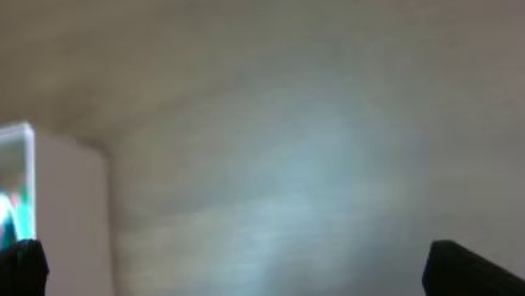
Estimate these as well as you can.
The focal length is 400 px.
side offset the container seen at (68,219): 12.1 centimeters to the left
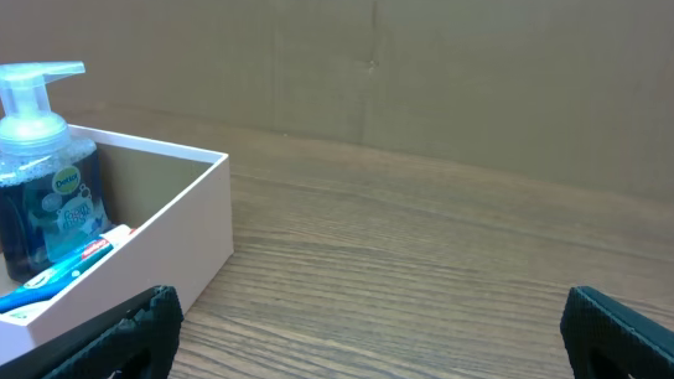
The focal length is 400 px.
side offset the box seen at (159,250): 13.5 centimeters to the left
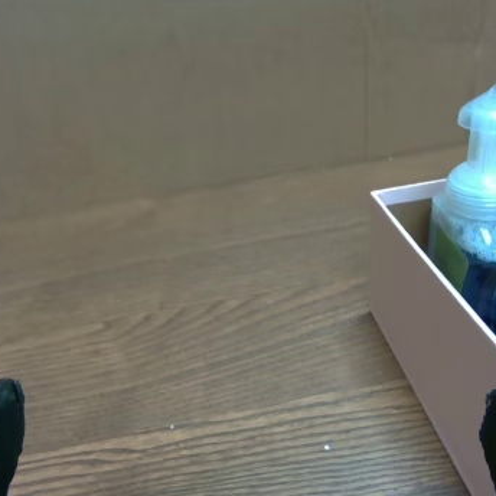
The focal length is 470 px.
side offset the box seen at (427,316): 9.0 centimeters to the right
